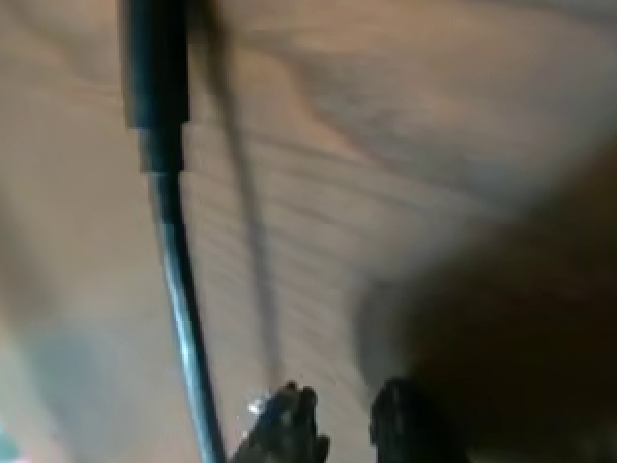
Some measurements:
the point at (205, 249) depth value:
5 inches
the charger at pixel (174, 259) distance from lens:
4 inches
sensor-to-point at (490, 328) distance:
3 inches
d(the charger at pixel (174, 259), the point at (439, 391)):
2 inches
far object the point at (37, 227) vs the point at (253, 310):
the point at (37, 227)
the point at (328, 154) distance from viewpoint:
3 inches
